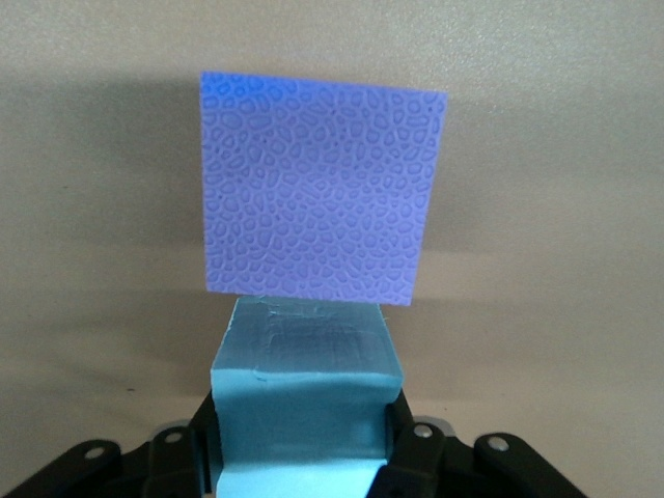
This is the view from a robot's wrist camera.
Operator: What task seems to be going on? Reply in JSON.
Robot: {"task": "placing or stacking a light blue block by a textured purple square"}
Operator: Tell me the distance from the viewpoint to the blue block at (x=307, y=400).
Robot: Approximately 13.1 cm.
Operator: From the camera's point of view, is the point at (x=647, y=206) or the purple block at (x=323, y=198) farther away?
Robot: The point at (x=647, y=206).
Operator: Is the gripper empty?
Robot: No, it's holding a light blue block.
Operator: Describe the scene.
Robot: A black gripper holds a light blue block at the bottom of the view. Just beyond it is a purple square with a bumpy, pebble-like texture. The background is a plain beige-grey surface with soft shadows.
